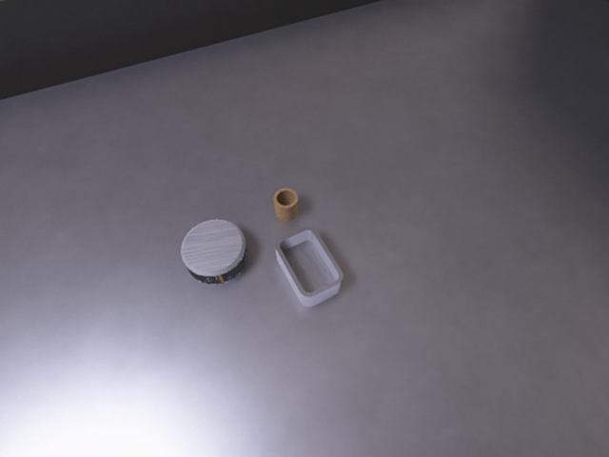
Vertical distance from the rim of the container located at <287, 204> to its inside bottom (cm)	2.7
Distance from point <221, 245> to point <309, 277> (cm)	12.4
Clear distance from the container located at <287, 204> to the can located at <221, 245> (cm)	6.1
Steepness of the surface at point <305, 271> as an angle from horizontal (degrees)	0
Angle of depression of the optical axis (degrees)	59
